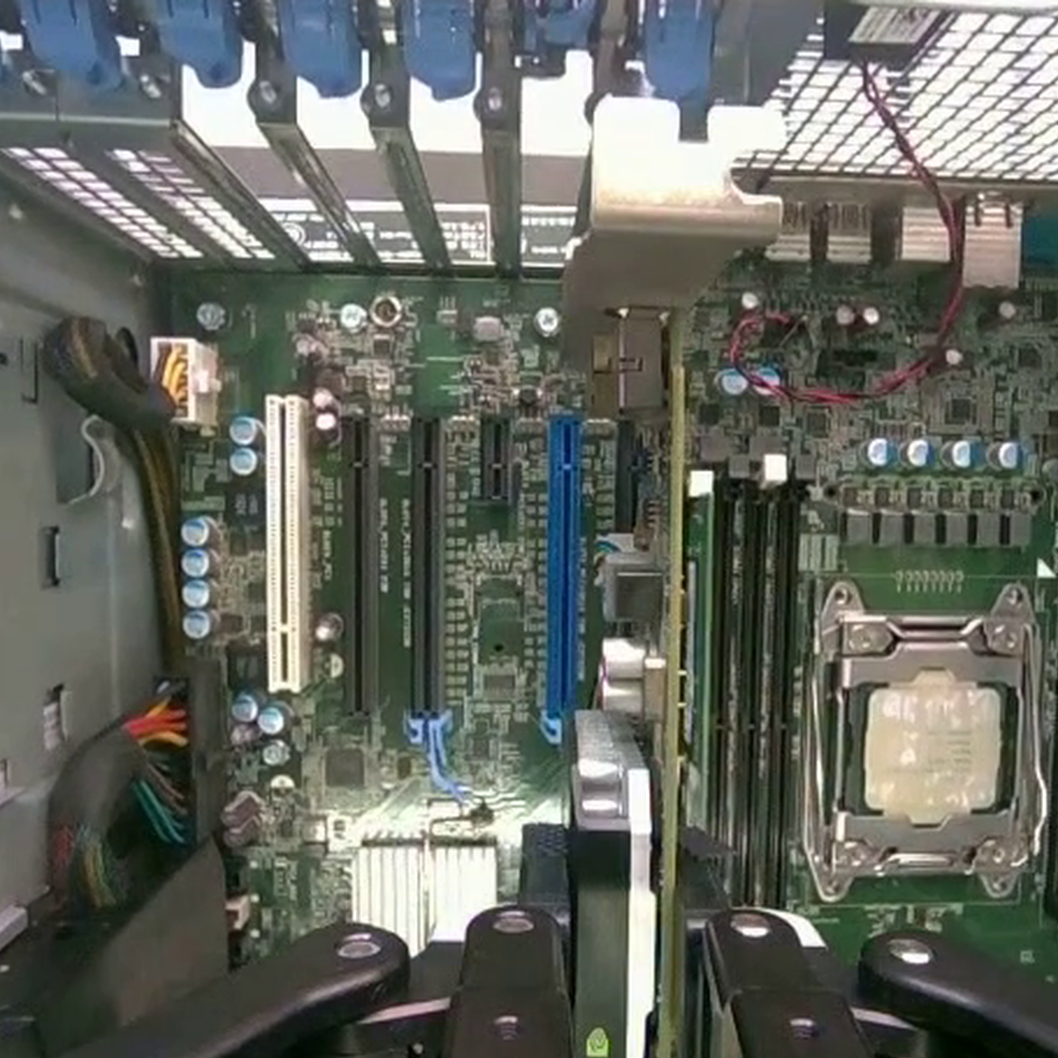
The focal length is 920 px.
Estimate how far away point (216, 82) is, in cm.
15.8
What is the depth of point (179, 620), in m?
0.27
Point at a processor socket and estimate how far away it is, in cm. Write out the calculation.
Position in the image: (924, 757)
Opposite edges: (924, 618), (924, 873)
Apparent size = 873 - 618 = 255 px
Physical size ≈ 8.2 cm
Depth = focal length * physical size / apparent size = 920 * 8.2 / 255 = 29.6 cm
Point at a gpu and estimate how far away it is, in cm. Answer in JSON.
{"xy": [611, 801], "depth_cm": 12.7}
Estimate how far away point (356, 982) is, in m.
0.09
